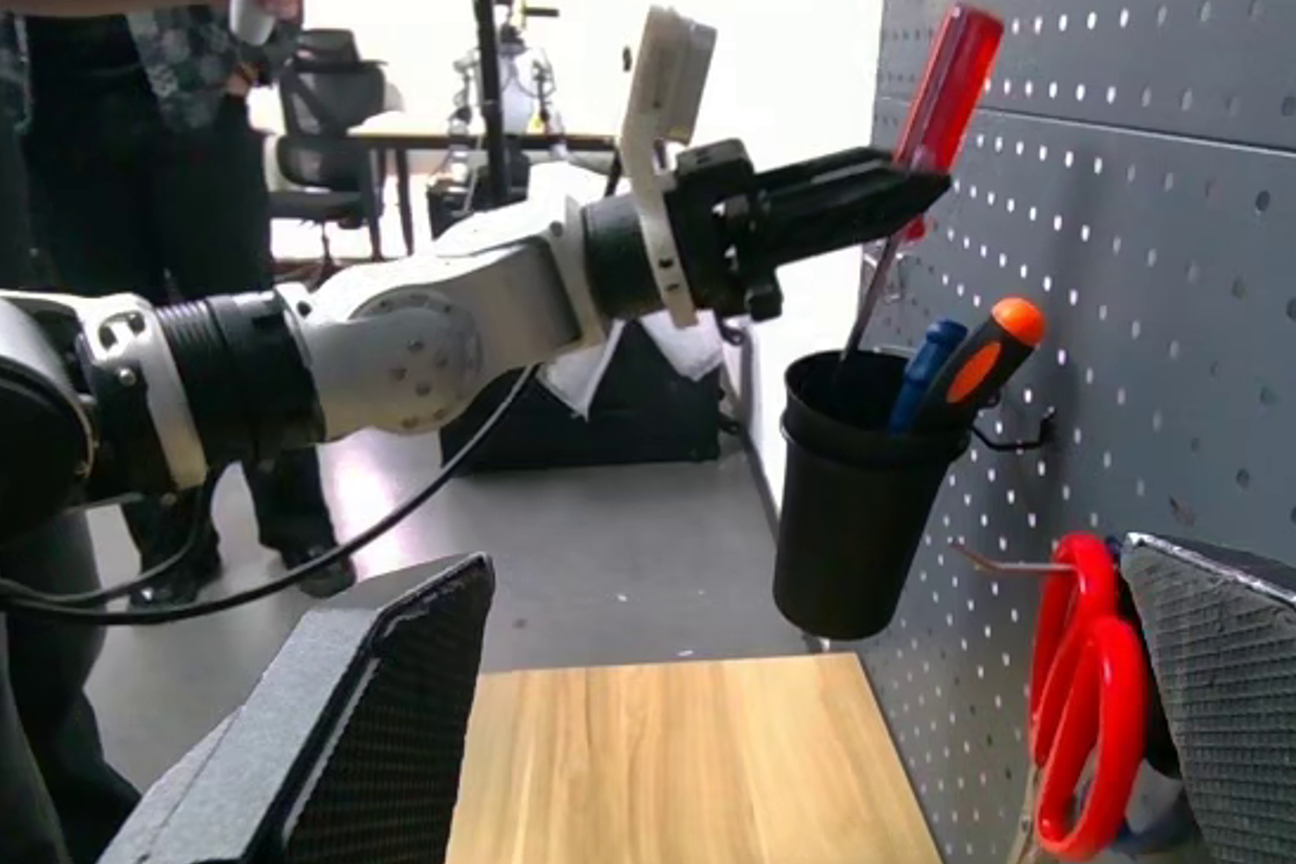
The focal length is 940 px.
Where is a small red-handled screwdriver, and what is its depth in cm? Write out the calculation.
Pixel: (1005, 339)
Edge pixels: (928, 429), (1031, 306)
Size in pixels = sqrt((1031 - 928)^2 + (429 - 306)^2) = 160 px
Physical size: about 6.0 cm
Depth = focal length * physical size / size in pixels = 940 * 6.0 / 160 = 35.2 cm
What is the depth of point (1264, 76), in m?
0.258
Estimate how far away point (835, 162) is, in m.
0.357
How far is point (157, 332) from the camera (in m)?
0.310
